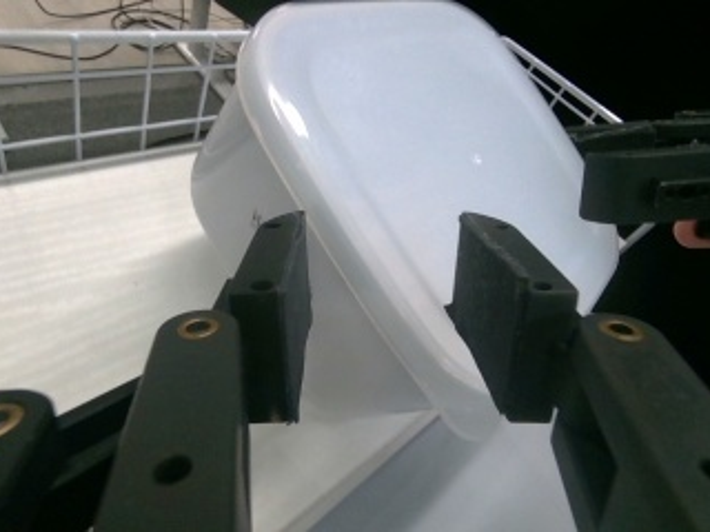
- less depth (point column 287, row 140 vs point column 624, row 357): Point column 624, row 357.
- point column 624, row 357 to point column 364, row 205 straight line: 0.13 metres.
- point column 393, row 264 camera depth: 0.19 metres.
- point column 440, row 178 range from camera: 0.23 metres.
- distance camera to point column 615, row 408: 0.06 metres.
- point column 364, row 205 z distance from camera: 0.19 metres.
- viewer distance to point column 287, row 431: 0.34 metres.
